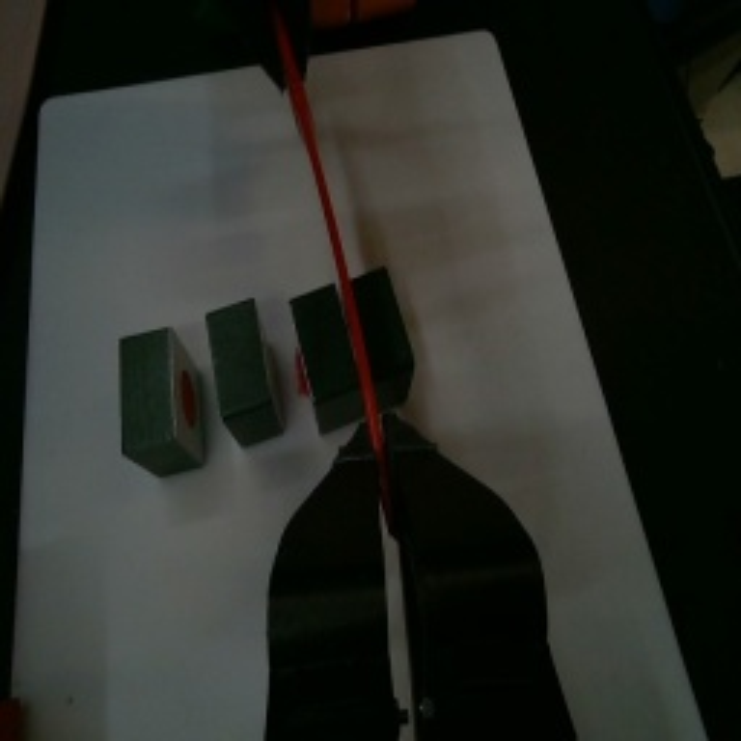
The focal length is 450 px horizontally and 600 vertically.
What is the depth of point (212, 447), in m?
0.20
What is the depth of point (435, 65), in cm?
26.0
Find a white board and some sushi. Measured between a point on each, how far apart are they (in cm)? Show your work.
White board: pixel (175, 233), depth ≈ 22.8 cm
Sushi: pixel (256, 371), depth ≈ 17.2 cm
Gap in the image plane ≈ 7.8 cm
Depth gap = 22.8 - 17.2 = 5.6 cm
Straight-line distance = √(gap in the image plane² + depth gap²) = √(7.8² + 5.6²) = 9.6 cm
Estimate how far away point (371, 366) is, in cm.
17.6
